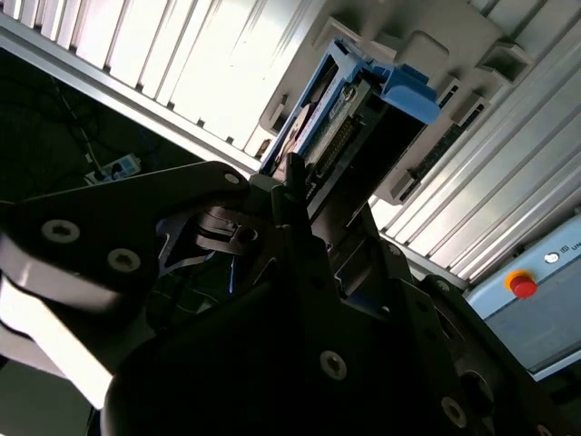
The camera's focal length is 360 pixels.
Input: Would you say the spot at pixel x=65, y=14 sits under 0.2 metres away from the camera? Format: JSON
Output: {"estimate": false}
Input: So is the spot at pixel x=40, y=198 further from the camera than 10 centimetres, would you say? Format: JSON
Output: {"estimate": false}
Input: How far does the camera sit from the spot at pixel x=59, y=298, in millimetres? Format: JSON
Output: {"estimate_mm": 66}
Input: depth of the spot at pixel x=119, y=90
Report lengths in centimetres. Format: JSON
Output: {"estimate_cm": 41.9}
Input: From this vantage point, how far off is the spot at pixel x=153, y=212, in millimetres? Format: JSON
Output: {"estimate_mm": 85}
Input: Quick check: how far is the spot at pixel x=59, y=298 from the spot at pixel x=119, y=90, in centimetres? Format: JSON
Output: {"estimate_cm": 41.9}
